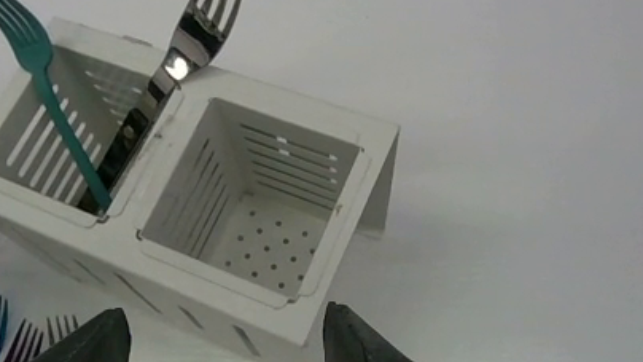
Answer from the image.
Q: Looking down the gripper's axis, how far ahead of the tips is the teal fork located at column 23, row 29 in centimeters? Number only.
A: 18.5
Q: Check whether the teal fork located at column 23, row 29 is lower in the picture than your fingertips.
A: no
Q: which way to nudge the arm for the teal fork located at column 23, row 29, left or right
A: left
